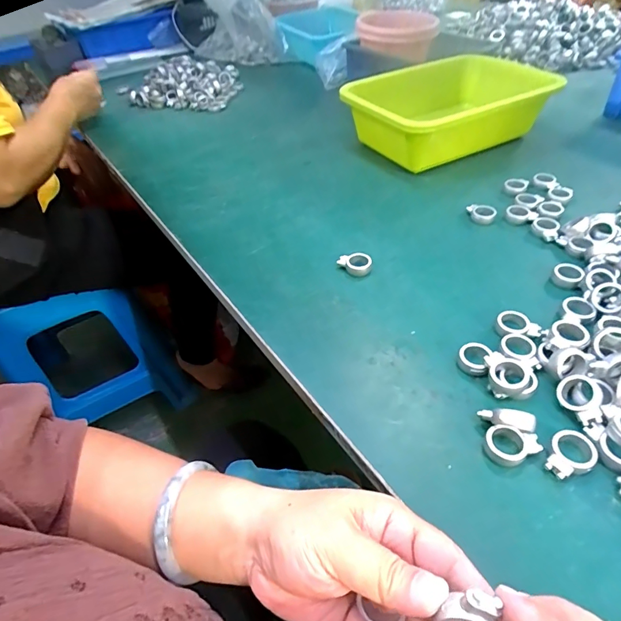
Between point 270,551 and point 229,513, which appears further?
point 229,513

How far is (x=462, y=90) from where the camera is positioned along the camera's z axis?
679mm

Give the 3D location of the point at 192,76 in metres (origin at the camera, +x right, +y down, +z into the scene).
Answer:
(-0.243, -0.482, 0.847)

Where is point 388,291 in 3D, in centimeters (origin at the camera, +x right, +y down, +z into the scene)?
(7.4, -1.8, 39.2)

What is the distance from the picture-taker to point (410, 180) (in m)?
0.554

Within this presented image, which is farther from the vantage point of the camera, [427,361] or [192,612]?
[427,361]

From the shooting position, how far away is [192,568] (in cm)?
23.5

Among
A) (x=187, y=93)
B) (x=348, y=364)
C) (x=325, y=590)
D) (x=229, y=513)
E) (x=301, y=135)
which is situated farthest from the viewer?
(x=187, y=93)

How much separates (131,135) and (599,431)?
0.792 meters

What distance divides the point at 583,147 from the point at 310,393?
54.2cm

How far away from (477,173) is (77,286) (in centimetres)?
72.8

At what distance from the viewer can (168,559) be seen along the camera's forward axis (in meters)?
0.232

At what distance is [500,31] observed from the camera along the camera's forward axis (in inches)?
32.43

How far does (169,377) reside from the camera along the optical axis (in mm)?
1106

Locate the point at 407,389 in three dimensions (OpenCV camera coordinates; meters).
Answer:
(0.075, 0.060, 0.316)

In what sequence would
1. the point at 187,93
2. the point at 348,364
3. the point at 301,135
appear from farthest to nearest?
the point at 187,93, the point at 301,135, the point at 348,364

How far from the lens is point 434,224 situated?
47.6 cm

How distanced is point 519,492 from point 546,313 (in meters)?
0.168

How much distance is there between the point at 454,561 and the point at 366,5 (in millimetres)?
1445

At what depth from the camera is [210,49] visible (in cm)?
114.5

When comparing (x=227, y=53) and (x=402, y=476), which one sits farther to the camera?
(x=227, y=53)

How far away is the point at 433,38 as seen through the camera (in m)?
0.767

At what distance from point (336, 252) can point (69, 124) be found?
593mm
